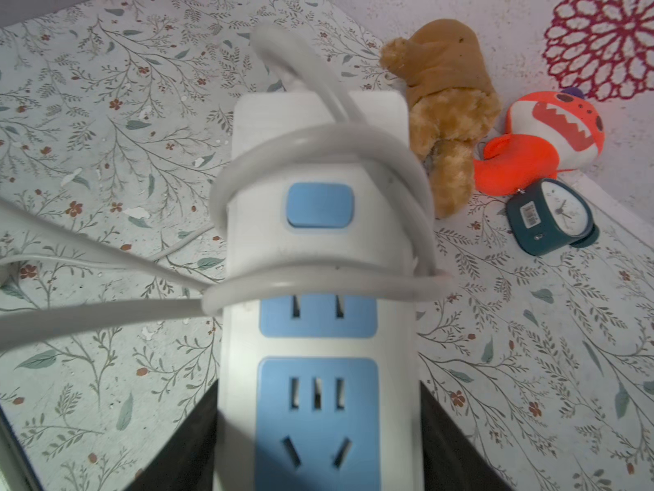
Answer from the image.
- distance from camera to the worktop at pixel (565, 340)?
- 14.2 inches
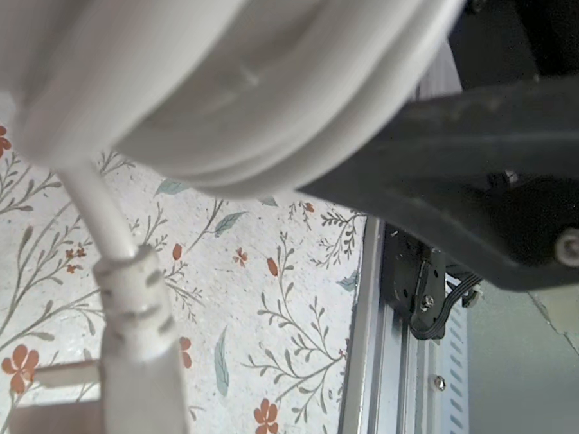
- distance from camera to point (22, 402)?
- 5.4 inches
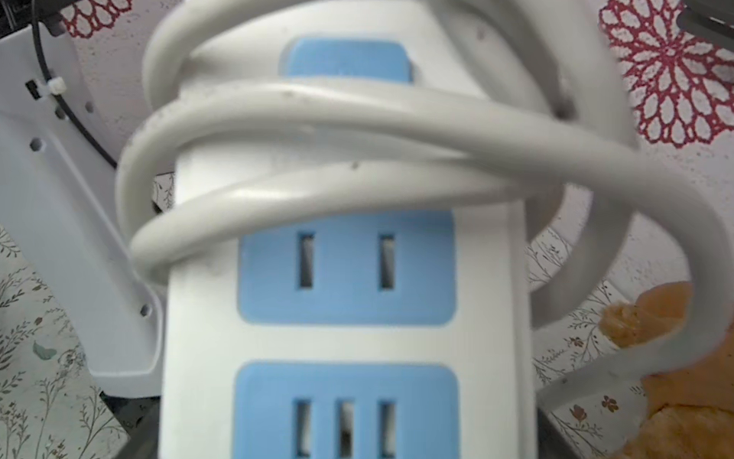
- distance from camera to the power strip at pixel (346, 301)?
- 3.1 inches
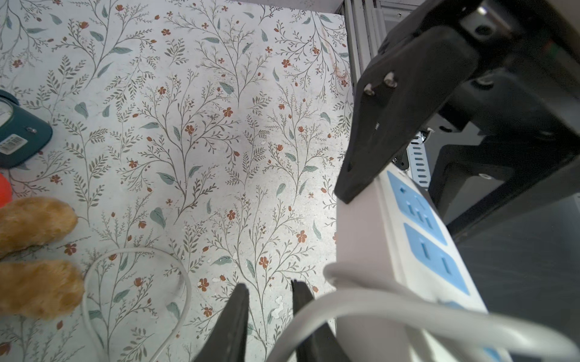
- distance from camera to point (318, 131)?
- 15.5 inches
